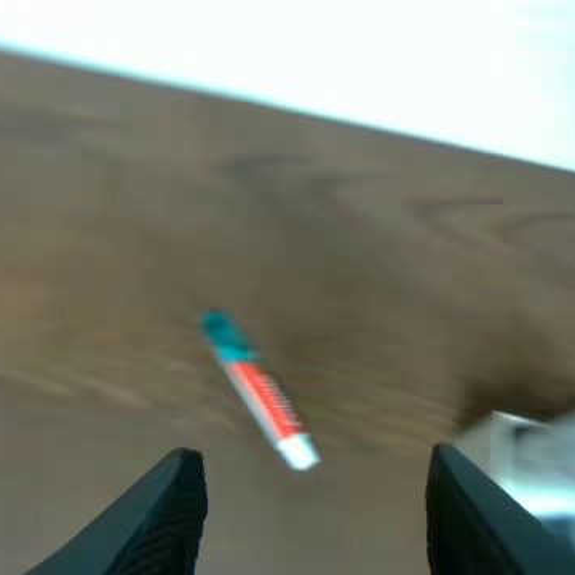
Q1. In image terms, is the toothpaste tube left of the end effector? Answer in JSON.
A1. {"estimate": true}

Q2. How far ahead of your fingertips is the toothpaste tube, counting only the way the gripper faces in inches? Round it. Answer in JSON.
A2. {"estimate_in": 11}

